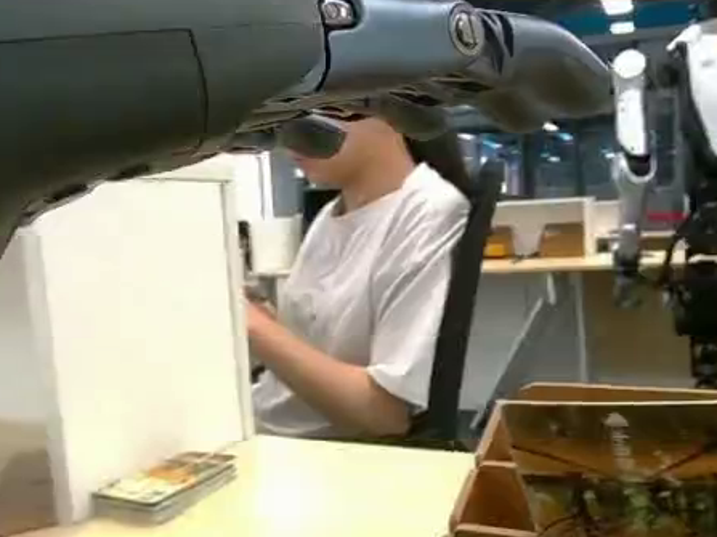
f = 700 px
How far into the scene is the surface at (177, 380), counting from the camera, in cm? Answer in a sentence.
From the lens, the surface at (177, 380) is about 57.1 cm away.
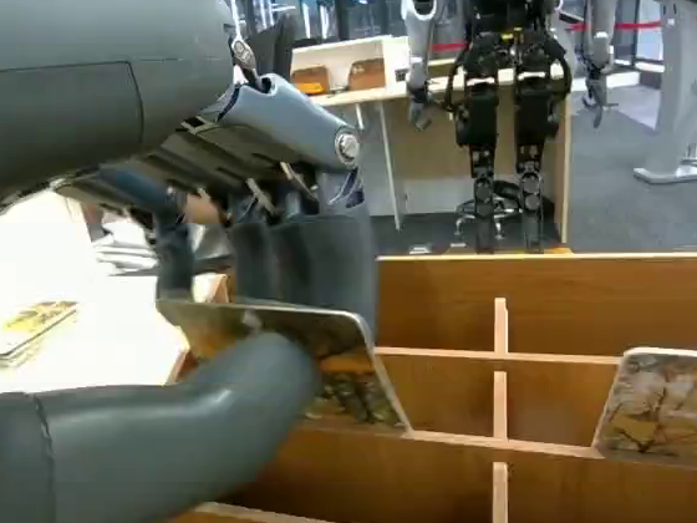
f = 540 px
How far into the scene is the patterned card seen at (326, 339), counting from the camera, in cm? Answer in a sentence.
From the lens, the patterned card seen at (326, 339) is about 11.4 cm away.
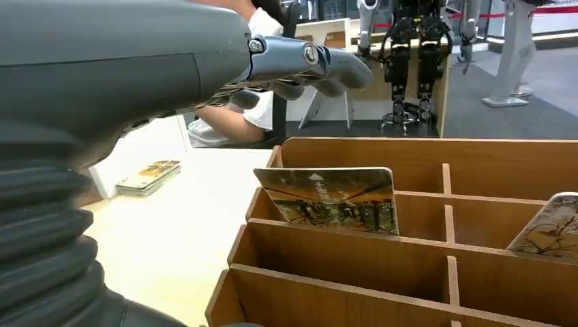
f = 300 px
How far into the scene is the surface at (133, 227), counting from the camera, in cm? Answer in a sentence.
From the lens, the surface at (133, 227) is about 38.3 cm away.
